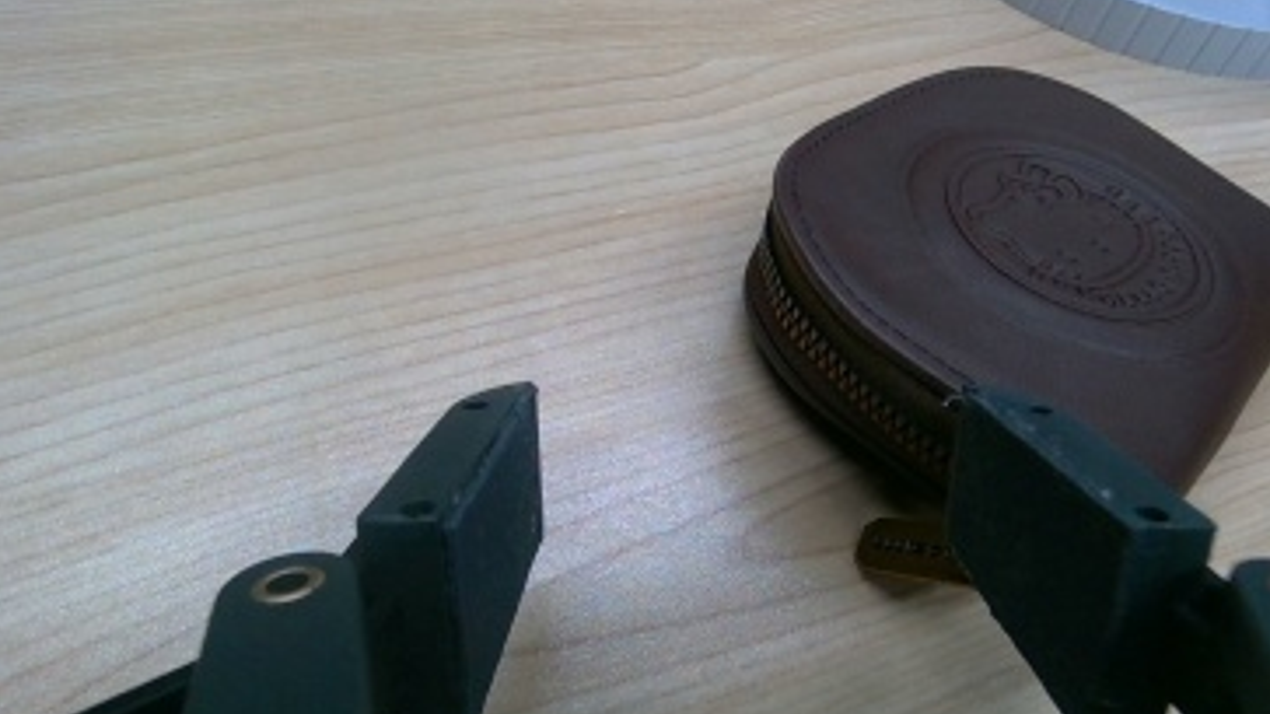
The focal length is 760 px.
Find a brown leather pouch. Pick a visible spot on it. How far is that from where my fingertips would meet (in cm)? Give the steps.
Where the fingertips would meet: pixel (740, 446), depth ≈ 11.4 cm
Brown leather pouch: pixel (1005, 246), depth ≈ 12.9 cm
Forward = object depth - fingertip depth = 12.9 - 11.4 = 1.5 cm
Right of the fingertips ≈ 4.7 cm
Down from the fingertips ≈ -3.3 cm
Straight-line distance = sqrt(forward^2 + right^2 + down^2) = sqrt(1.5^2 + 4.7^2 + (-3.3)^2) = 5.9 cm
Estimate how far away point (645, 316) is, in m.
0.15
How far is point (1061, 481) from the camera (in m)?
0.07
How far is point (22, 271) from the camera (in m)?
0.14
